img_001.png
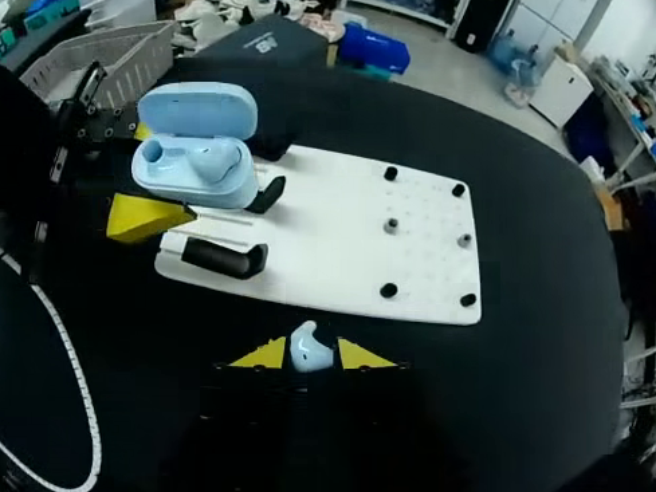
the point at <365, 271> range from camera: 23.8 cm.
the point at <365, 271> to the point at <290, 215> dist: 8.2 cm.
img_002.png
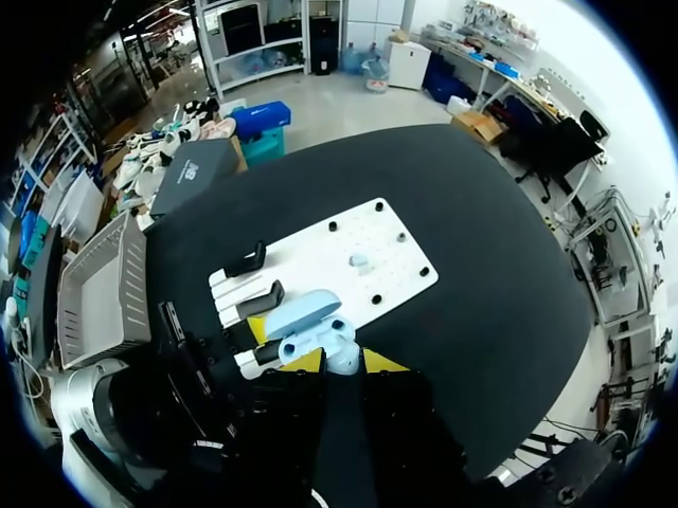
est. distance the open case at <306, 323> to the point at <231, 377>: 21.0 cm.
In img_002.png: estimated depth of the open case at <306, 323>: 12.5 cm.
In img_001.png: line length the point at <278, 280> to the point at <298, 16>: 93.6 cm.
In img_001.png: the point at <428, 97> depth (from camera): 36.8 cm.
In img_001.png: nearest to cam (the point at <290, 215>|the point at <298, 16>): The point at <290, 215>.
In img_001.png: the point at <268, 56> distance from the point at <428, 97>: 41.6 cm.
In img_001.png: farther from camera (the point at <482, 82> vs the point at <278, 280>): The point at <482, 82>.
